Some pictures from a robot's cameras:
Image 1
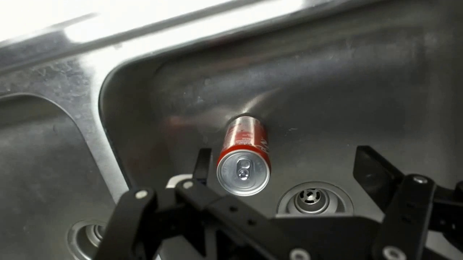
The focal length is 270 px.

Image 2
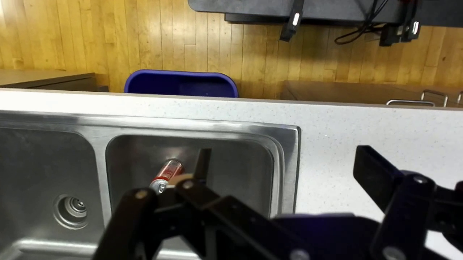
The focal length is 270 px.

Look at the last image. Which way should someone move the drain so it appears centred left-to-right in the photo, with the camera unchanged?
Right.
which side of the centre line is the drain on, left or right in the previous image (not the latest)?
Right.
